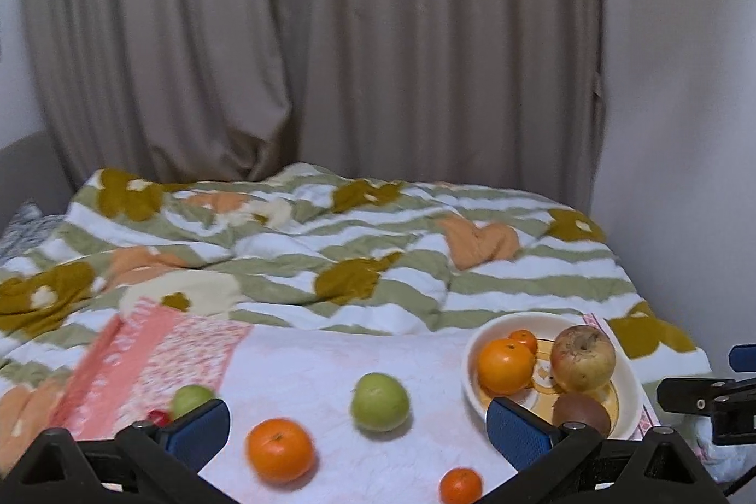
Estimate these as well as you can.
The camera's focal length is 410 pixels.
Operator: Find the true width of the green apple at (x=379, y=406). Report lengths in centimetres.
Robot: About 5.2 centimetres.
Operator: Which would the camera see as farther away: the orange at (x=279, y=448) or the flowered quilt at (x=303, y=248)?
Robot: The flowered quilt.
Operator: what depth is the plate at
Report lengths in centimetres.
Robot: About 37.3 centimetres.
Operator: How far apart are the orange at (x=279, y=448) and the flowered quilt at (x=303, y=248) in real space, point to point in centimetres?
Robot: About 71.9 centimetres.
